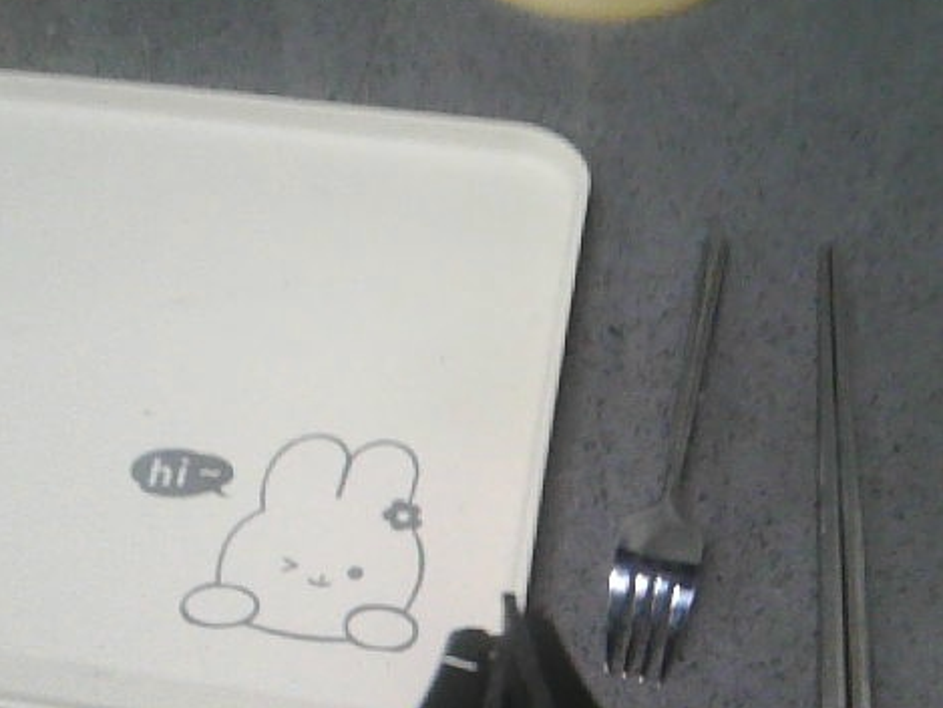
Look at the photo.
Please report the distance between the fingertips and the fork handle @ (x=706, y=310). The gap from the gripper tips to the fork handle @ (x=706, y=310) is around 24.9 cm.
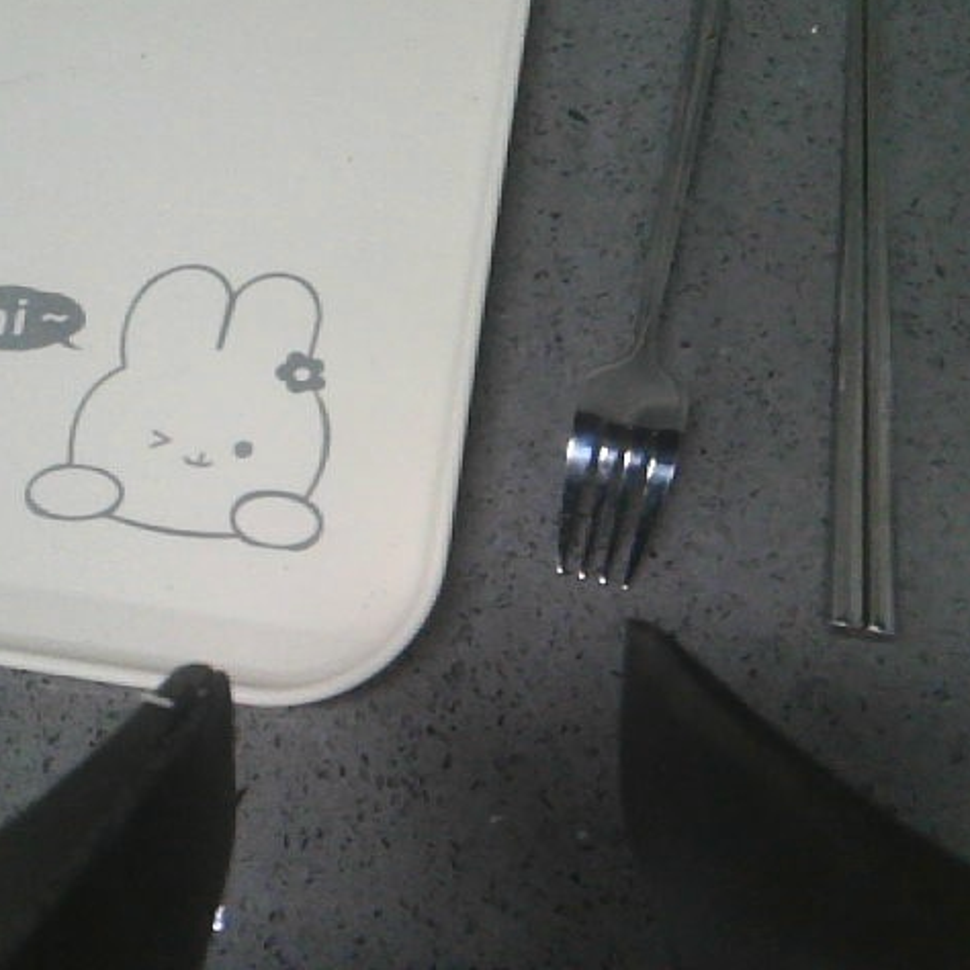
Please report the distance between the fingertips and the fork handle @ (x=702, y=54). The gap from the gripper tips to the fork handle @ (x=702, y=54) is around 23.0 cm.
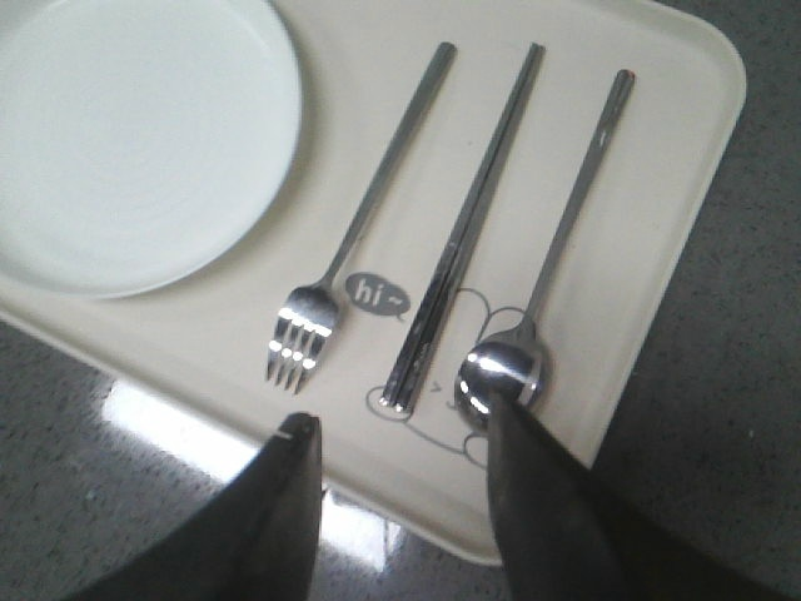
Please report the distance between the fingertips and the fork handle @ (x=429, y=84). The gap from the gripper tips to the fork handle @ (x=429, y=84) is around 22.5 cm.
